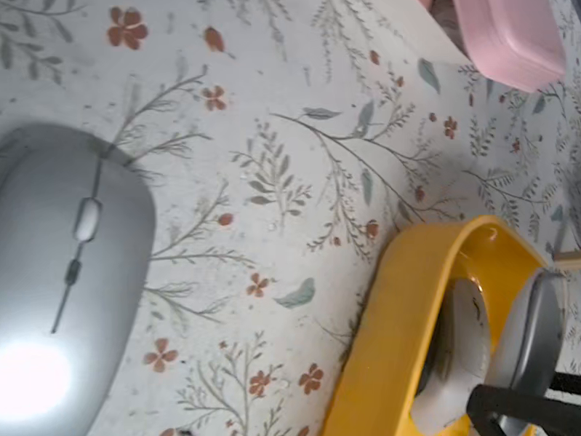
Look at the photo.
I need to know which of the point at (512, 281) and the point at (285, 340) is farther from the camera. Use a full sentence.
Between the point at (512, 281) and the point at (285, 340), the greater distance from the camera belongs to the point at (512, 281).
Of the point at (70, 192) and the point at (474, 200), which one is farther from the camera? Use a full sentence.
Of the point at (474, 200) and the point at (70, 192), the one farther from the camera is the point at (474, 200).
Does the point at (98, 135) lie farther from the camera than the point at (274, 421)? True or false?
False.
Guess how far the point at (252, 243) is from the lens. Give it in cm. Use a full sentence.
From where the picture was taken, the point at (252, 243) is about 26.6 cm away.
